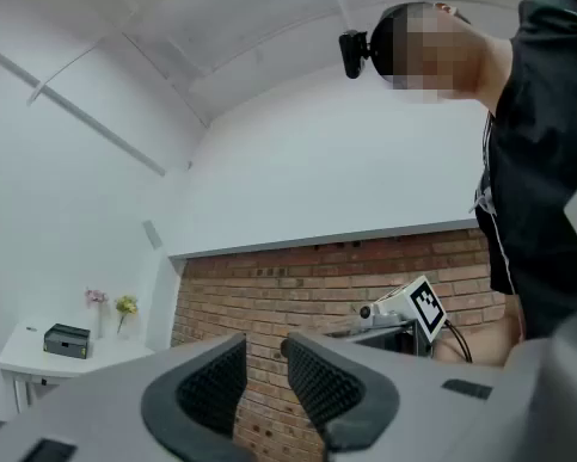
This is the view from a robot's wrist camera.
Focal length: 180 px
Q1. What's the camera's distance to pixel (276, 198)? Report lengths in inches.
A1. Maybe 37.8 in.

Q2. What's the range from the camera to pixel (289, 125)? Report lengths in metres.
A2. 1.225 m from the camera.

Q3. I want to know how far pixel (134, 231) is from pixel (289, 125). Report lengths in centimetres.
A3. roughly 137.7 cm

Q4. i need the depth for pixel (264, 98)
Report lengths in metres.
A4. I'd estimate 1.625 m.

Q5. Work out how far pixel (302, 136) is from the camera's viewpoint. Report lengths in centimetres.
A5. Roughly 111.5 cm.

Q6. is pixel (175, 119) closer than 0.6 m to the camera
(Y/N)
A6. N.

